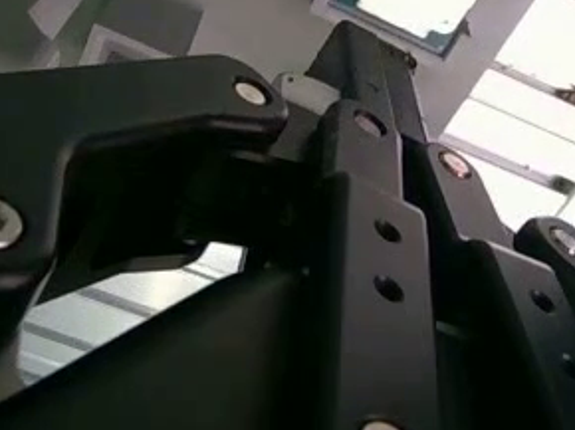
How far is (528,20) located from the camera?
0.290m

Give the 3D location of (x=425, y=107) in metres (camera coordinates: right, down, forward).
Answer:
(0.055, -0.043, 0.311)

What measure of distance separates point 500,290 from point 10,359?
0.056m

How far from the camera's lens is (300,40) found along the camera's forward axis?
295 mm

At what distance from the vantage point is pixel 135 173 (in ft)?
0.332

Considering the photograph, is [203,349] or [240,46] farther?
[240,46]

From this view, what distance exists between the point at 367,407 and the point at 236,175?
0.157ft

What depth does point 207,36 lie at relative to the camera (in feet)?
0.973

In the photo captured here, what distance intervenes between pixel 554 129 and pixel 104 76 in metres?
0.260

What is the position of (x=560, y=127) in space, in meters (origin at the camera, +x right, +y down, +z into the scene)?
(0.114, -0.036, 0.323)

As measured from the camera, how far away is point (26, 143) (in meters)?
0.084

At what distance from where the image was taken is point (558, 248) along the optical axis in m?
0.118

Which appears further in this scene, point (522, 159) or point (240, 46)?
point (522, 159)

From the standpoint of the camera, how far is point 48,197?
79 mm

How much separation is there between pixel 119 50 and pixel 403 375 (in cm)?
21.6

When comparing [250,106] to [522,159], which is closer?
[250,106]

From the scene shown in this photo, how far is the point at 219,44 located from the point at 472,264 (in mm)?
213

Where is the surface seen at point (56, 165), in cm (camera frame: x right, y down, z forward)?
(-2.4, -0.5, 8.4)

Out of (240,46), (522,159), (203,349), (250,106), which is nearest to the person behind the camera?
(203,349)

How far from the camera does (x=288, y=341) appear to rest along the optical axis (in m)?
0.085

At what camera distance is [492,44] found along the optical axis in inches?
11.48

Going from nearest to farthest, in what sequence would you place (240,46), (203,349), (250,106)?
(203,349) < (250,106) < (240,46)
